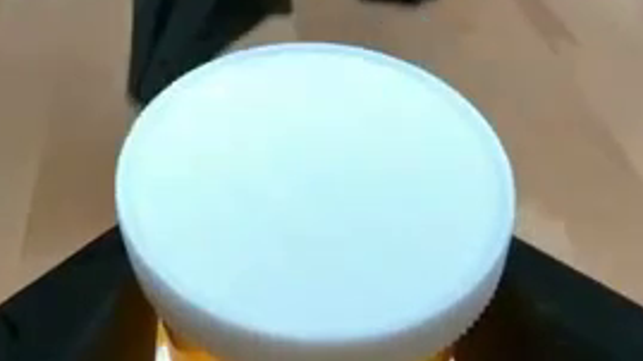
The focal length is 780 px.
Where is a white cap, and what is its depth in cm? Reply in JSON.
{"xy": [316, 192], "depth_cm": 8.1}
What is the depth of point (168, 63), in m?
0.299
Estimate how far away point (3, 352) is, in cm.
6.7
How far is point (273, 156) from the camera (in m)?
0.084
